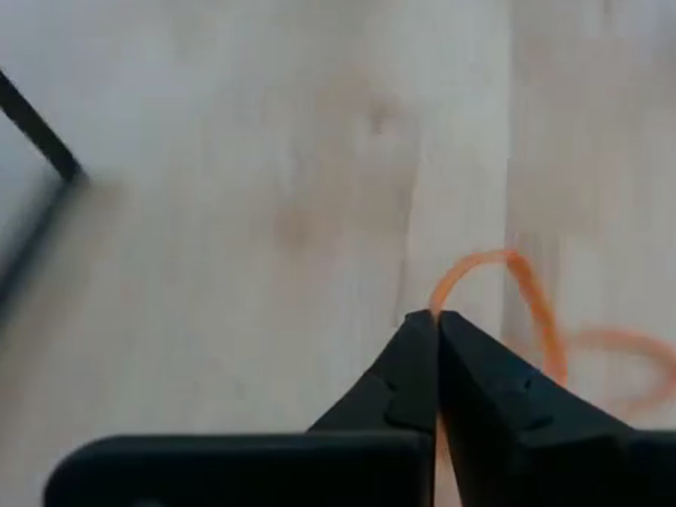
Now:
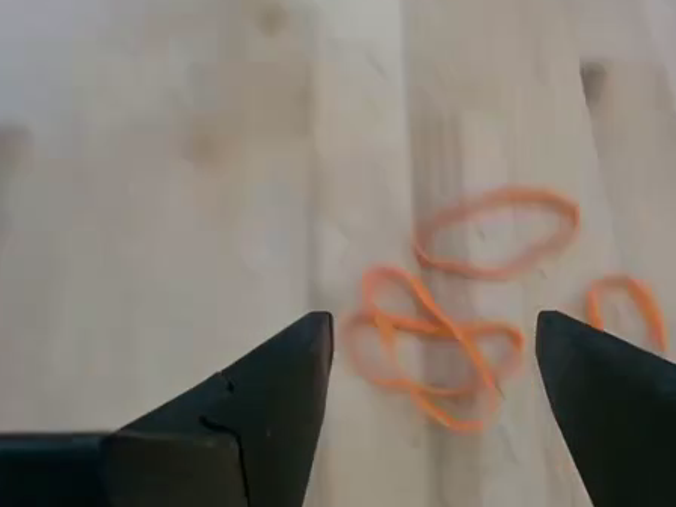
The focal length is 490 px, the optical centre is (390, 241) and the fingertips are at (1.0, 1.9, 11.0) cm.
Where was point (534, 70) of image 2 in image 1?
[640, 201]
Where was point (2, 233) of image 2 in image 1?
[84, 288]
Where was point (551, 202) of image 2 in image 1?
[653, 352]
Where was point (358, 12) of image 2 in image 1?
[466, 119]
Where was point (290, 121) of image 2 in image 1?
[383, 218]
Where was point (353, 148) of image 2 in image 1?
[445, 255]
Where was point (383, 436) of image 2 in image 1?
out of view
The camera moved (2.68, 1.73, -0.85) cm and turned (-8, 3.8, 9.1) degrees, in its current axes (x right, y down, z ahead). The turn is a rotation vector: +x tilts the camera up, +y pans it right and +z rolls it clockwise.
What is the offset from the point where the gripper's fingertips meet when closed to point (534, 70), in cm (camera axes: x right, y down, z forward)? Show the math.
Match in image 1: (640, 201)
Lens distortion: small
Corrected for the turn = (640, 201) rotated by (8, -3.8, -9.1) degrees = (592, 97)
Parallax in x = 592 - 534 = 58 px
Pixels from centre = 592 - 390 = 202 px
Depth = (focal length · move right - pixels from centre · move ahead) / parallax = (490 · 2.68 - 202 · (-0.85)) / 58 = (1313.2 - (-171.7)) / 58 = 1484.9 / 58 = 25.6 cm
Right of the camera = (x - centre x) · depth / focal length = (534 - 390) · 25.6 / 490 = 7.5 cm
Down from the camera = (y - centre y) · depth / focal length = (70 - 241) · 25.6 / 490 = -8.9 cm
Offset = (right, down, depth) - fingertips = (7.5, -8.9, 25.6) - (1.0, 1.9, 11.0) = (6.5, -10.8, 14.6) cm
Between the fingers? no
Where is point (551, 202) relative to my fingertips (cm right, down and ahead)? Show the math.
Match in image 1: (653, 352)
Lens distortion: small
Corrected for the turn = (653, 352) rotated by (8, -3.8, -9.1) degrees = (617, 242)
Parallax in x = 617 - 551 = 66 px
Pixels from centre = 617 - 390 = 227 px
Depth = (focal length · move right - pixels from centre · move ahead) / parallax = (490 · 2.68 - 227 · (-0.85)) / 66 = (1313.2 - (-192.95)) / 66 = 1506.15 / 66 = 22.8 cm
Right of the camera = (x - centre x) · depth / focal length = (551 - 390) · 22.8 / 490 = 7.5 cm
Down from the camera = (y - centre y) · depth / focal length = (202 - 241) · 22.8 / 490 = -1.8 cm
Offset = (right, down, depth) - fingertips = (7.5, -1.8, 22.8) - (1.0, 1.9, 11.0) = (6.5, -3.7, 11.8) cm
Between the fingers? no
